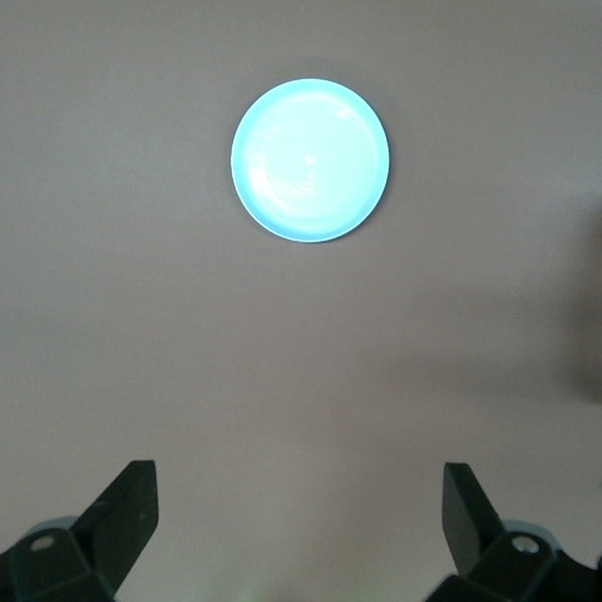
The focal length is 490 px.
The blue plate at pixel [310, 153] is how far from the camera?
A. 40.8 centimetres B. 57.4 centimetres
B.
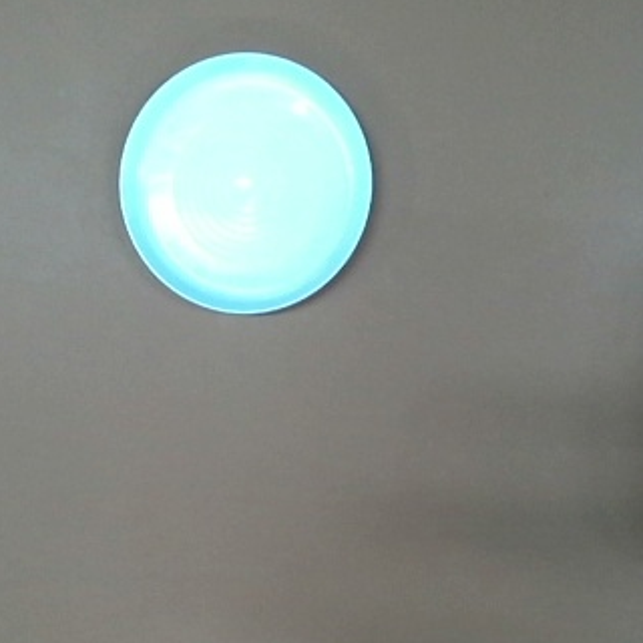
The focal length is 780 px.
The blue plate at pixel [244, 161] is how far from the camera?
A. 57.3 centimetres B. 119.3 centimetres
A.
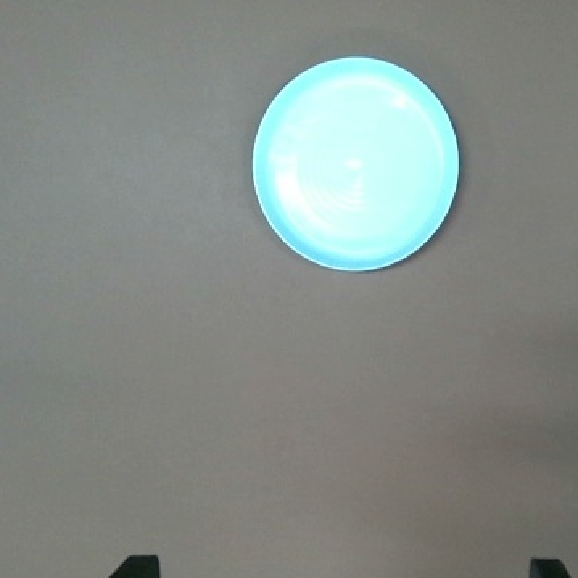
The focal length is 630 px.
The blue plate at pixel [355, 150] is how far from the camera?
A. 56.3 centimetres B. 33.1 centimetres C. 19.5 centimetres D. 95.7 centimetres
A.
